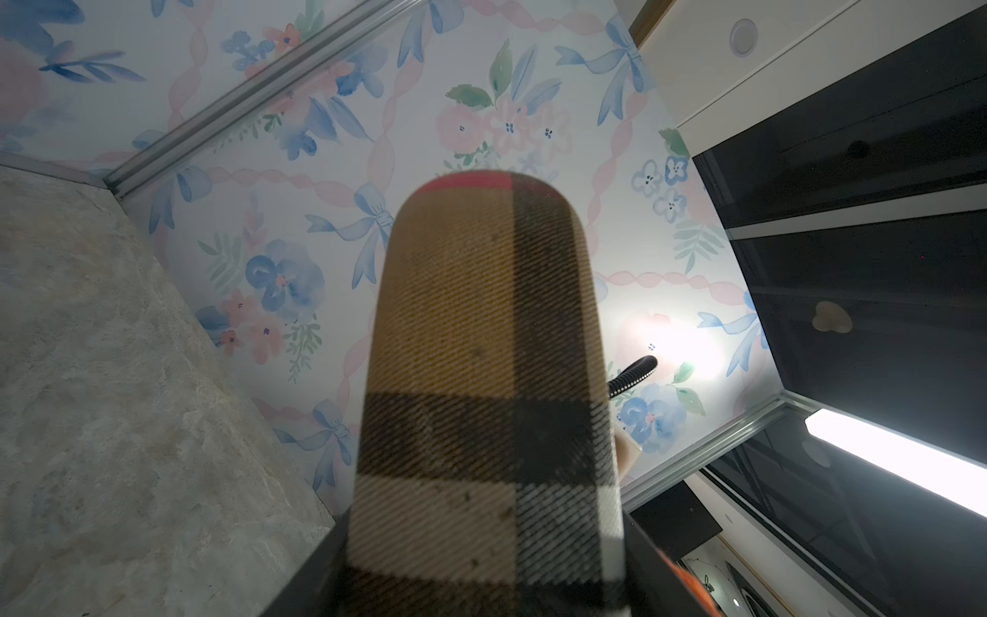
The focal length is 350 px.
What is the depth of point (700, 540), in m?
0.751
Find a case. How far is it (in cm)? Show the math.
Pixel: (491, 375)
Edge pixels: (365, 393), (608, 393)
Span in the image = 608 − 365 = 243 px
Actual span ≈ 5.6 cm
Depth = focal length × actual span ÷ span in the image = 350 × 5.6 ÷ 243 = 8.1 cm
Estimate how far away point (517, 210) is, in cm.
9.6
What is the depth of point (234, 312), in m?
0.676
